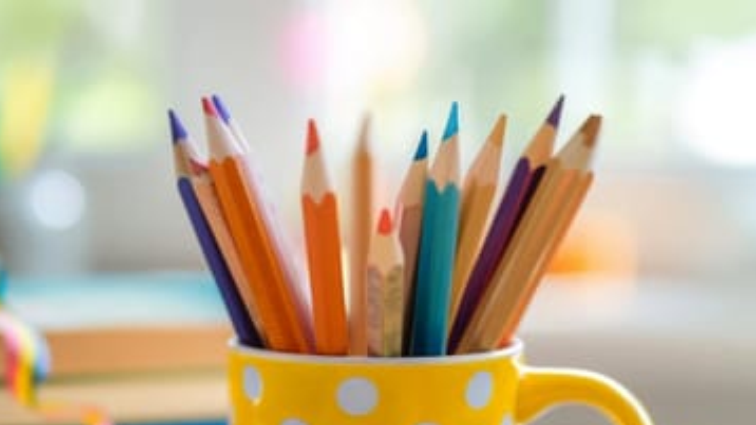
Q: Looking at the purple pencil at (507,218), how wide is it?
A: 7 mm
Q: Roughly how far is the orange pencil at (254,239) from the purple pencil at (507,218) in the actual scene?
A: 71 mm
